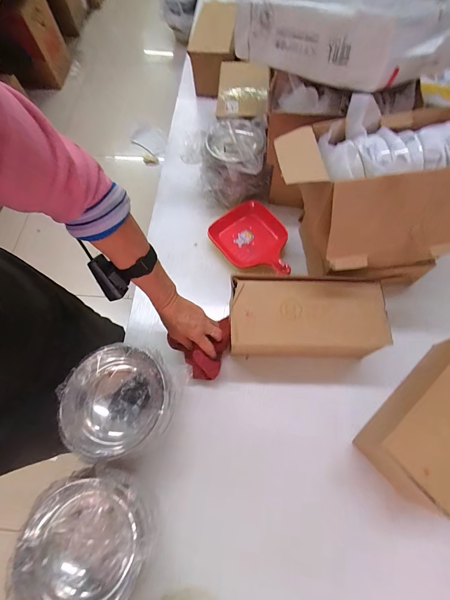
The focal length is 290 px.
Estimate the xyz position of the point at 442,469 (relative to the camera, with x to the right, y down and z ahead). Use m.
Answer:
(0.307, 0.239, 0.404)

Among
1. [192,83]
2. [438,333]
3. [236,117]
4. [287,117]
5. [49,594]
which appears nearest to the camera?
[49,594]

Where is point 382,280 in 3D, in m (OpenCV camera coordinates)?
(0.332, -0.042, 0.601)

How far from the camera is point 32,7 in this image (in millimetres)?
1510

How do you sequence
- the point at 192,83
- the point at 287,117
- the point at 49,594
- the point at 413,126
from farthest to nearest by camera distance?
the point at 192,83
the point at 287,117
the point at 413,126
the point at 49,594

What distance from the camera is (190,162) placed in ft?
2.260

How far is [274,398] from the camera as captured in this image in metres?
0.565

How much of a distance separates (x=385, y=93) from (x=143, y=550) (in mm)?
842

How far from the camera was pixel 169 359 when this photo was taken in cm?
55.6

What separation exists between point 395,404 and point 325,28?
23.52 inches

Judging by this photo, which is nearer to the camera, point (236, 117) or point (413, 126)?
point (413, 126)

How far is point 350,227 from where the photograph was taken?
0.434 metres

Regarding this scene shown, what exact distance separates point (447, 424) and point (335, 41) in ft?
1.948

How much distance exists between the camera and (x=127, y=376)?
462 millimetres

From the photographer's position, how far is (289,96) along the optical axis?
0.566 m

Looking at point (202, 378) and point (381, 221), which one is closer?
point (381, 221)

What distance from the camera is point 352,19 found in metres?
0.397

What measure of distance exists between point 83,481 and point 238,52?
867 mm

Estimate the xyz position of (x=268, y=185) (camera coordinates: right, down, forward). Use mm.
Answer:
(105, -272, 683)

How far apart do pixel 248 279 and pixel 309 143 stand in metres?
0.236

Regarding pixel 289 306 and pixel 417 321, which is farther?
pixel 417 321

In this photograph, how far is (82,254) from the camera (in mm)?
1438

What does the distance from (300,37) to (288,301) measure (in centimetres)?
45.8
